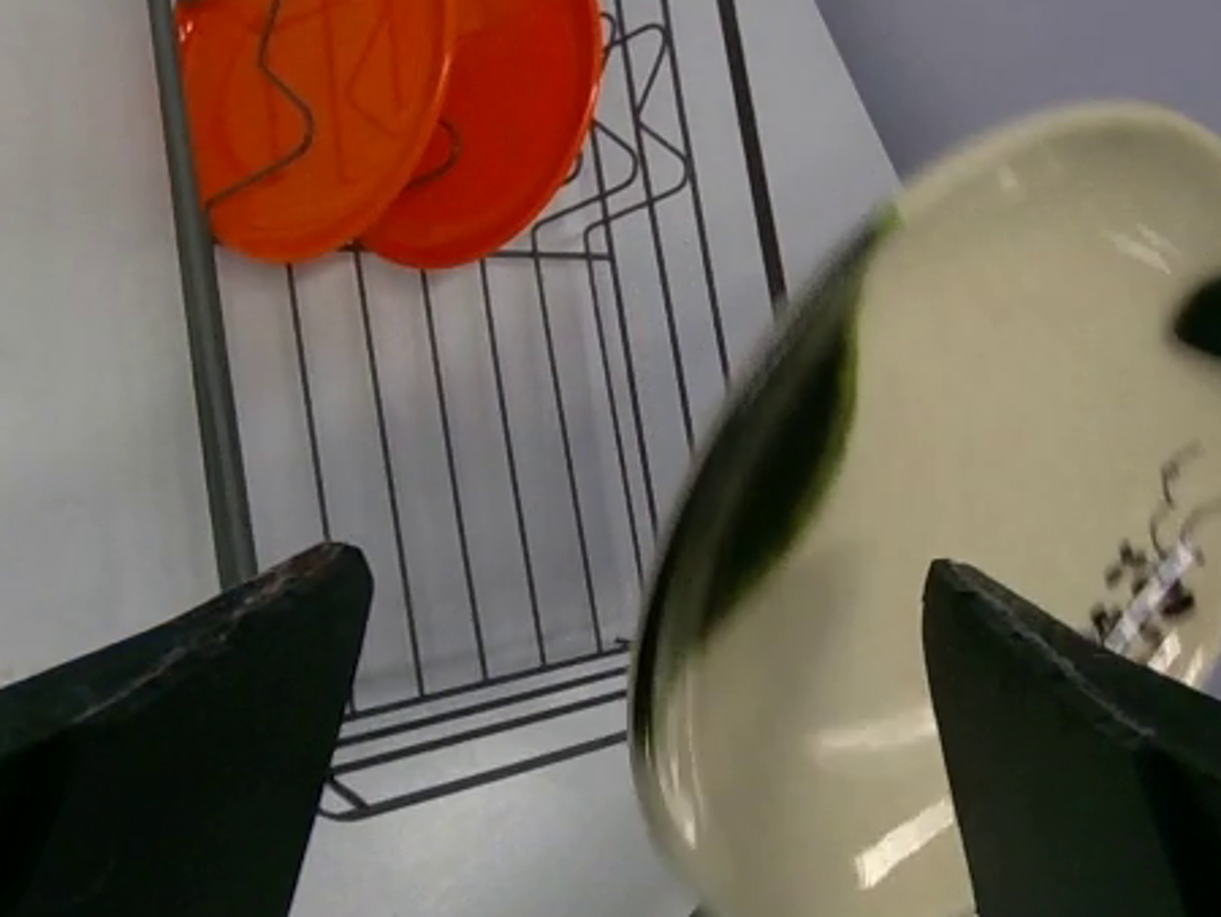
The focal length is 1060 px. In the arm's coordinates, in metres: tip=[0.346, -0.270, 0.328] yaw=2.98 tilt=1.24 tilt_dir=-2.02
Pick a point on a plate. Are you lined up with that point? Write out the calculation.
Plate: pixel (980, 394)
Where the gripper would land if lowered vertically: (640, 577)
Error right in the image ≈ 0.049 m
Error up in the image ≈ 0.031 m
Image right, in the arm's axes = (cos(yaw), sin(yaw)) = (cos(2.98), sin(2.98)) = (-0.987, 0.161)
Image up, in the arm's axes = (-sin(yaw), cos(yaw)) = (-0.161, -0.987)
Move = error right × image right + error up × image up = 0.049 × (-0.987, 0.161) + 0.031 × (-0.161, -0.987) = (-0.053, -0.023) m
Goal = tip + move = (0.346, -0.270) + (-0.053, -0.023) = (0.293, -0.293) m
Length of the move = √((-0.053)² + (-0.023)²) = 0.058 m
Lined up (within 0.02 m)? 0.058 ≥ 0.02, so no
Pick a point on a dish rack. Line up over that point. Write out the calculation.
Dish rack: pixel (484, 421)
Where the gripper would land if lowered vertically: (640, 577)
Error right in the image ≈ 0.131 m, ignoring height (the point only appears left of the landing spot because of the viewpoint)
Error up in the image ≈ 0.115 m
Image right, in the arm's axes = (cos(yaw), sin(yaw)) = (cos(2.98), sin(2.98)) = (-0.987, 0.161)
Image up, in the arm's axes = (-sin(yaw), cos(yaw)) = (-0.161, -0.987)
Move = error right × image right + error up × image up = 0.131 × (-0.987, 0.161) + 0.115 × (-0.161, -0.987) = (-0.148, -0.092) m
Goal = tip + move = (0.346, -0.270) + (-0.148, -0.092) = (0.198, -0.362) m
Length of the move = √((-0.148)² + (-0.092)²) = 0.174 m
Lined up to begin with (within 0.02 m)? 0.174 ≥ 0.02, so no
